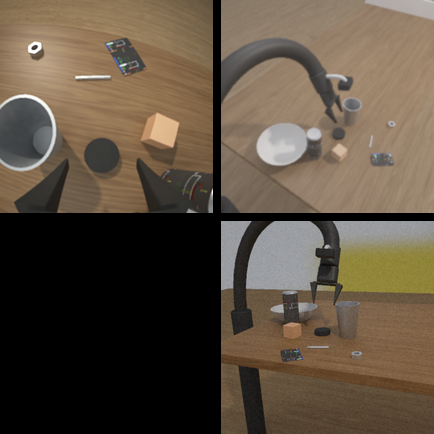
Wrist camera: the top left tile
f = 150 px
### What distance separates the cube at (160, 132) from the camera?
I'd estimate 21.4 cm.

### What distance separates the cup at (24, 133) from the camera?
I'd estimate 19.5 cm.

### What distance separates the card at (126, 57) from the camera?
I'd estimate 29.4 cm.

### What distance separates the can at (205, 191) from the camera?
I'd estimate 11.8 cm.

### What distance separates the cap at (102, 155) from the camera?
I'd estimate 22.0 cm.

